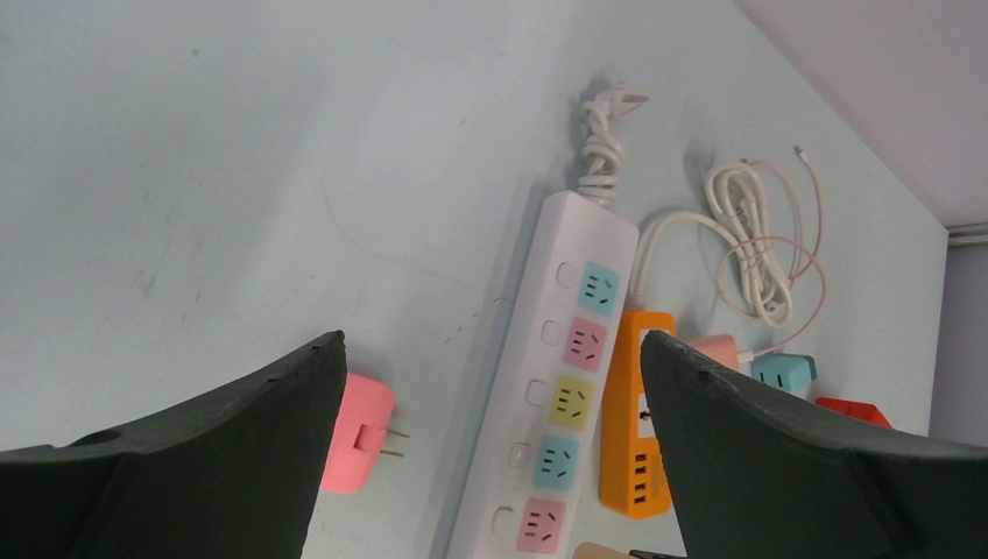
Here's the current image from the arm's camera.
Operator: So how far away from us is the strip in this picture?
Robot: 348 mm
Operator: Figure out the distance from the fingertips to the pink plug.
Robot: 176 mm
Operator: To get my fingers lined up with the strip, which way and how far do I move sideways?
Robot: right 49 mm
